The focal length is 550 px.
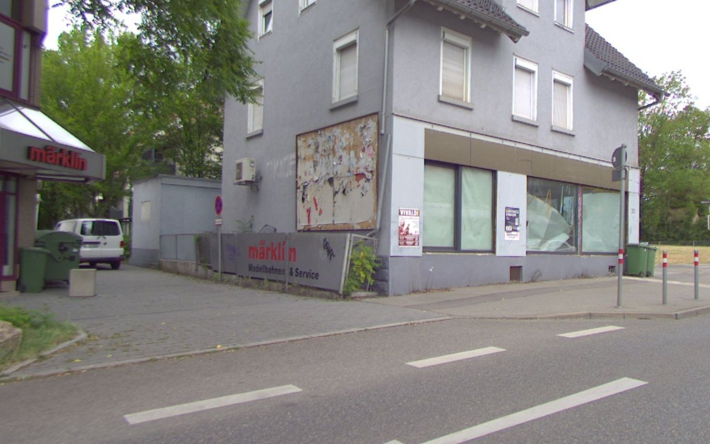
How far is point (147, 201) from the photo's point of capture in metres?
24.2

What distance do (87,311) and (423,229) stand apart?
701cm

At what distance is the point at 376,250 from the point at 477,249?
2.97 metres

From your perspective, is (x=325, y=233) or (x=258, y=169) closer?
(x=325, y=233)

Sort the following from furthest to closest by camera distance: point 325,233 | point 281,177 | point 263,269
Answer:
1. point 281,177
2. point 263,269
3. point 325,233

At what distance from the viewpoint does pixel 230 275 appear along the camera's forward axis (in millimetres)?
16553

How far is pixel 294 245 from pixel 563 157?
8.28m

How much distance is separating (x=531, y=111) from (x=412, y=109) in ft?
15.1

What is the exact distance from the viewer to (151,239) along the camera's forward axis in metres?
23.6

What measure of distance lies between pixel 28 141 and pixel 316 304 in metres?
6.60

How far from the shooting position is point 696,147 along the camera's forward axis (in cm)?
4848

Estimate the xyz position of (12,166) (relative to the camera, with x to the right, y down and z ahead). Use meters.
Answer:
(-7.39, -1.16, 12.23)

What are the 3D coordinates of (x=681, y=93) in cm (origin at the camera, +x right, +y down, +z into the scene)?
(3203, -1208, 5197)

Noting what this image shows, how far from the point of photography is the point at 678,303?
10705 millimetres

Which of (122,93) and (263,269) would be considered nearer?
(122,93)

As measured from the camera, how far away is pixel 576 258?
16016 mm

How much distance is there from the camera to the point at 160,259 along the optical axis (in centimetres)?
2229

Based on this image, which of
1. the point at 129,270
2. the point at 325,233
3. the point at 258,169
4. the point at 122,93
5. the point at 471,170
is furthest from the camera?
the point at 129,270

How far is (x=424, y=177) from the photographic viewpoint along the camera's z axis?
12442 millimetres

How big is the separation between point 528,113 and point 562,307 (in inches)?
264

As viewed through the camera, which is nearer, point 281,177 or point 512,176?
point 512,176

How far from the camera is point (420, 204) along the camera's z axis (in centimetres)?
1237

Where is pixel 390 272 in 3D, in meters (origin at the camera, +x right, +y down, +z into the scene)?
(0.78, 1.07, 11.85)
